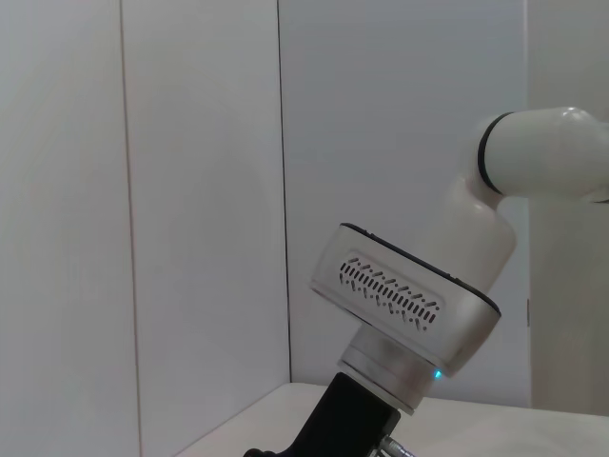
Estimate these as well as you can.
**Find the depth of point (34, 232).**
About 53.5 cm

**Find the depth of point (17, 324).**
About 51.5 cm

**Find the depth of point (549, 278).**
About 185.5 cm

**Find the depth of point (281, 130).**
About 100.9 cm

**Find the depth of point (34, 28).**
About 54.3 cm

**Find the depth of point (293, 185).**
About 100.8 cm

